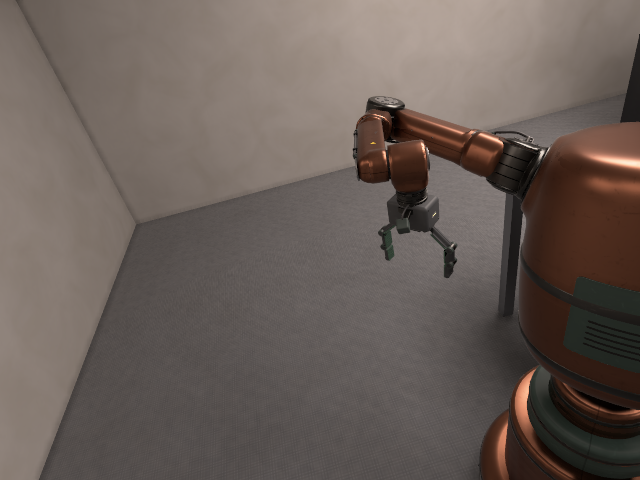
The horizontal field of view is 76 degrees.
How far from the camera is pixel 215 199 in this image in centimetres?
359.8

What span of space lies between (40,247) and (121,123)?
4.360 ft

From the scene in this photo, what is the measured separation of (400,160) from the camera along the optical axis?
76.7 cm

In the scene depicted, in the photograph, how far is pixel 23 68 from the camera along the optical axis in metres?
2.49

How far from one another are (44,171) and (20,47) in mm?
826

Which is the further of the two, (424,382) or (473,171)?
(424,382)

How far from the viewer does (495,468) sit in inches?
49.10

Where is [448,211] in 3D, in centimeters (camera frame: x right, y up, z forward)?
(88.1, 19.5, 278.8)

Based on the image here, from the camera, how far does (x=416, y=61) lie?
10.814 ft

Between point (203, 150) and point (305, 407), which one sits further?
point (203, 150)

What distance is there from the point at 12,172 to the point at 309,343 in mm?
1783

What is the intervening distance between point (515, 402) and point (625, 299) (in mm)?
588

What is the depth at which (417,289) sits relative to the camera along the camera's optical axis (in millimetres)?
2229

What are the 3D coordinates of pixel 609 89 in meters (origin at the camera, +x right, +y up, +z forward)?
(2.677, 1.392, 3.759)

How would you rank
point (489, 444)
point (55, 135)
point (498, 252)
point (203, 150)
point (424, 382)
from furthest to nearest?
point (203, 150)
point (55, 135)
point (498, 252)
point (424, 382)
point (489, 444)

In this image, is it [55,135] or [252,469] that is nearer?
[252,469]

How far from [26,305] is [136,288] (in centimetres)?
83.1

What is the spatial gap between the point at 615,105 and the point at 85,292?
4.51 m

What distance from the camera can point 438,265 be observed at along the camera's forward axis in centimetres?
235.5

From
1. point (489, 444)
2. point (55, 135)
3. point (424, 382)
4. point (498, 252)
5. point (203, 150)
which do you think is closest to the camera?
point (489, 444)

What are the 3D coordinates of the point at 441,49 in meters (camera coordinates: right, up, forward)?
(0.981, 1.539, 3.283)

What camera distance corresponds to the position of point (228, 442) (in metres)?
1.71

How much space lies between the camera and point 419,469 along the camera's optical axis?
1473 mm
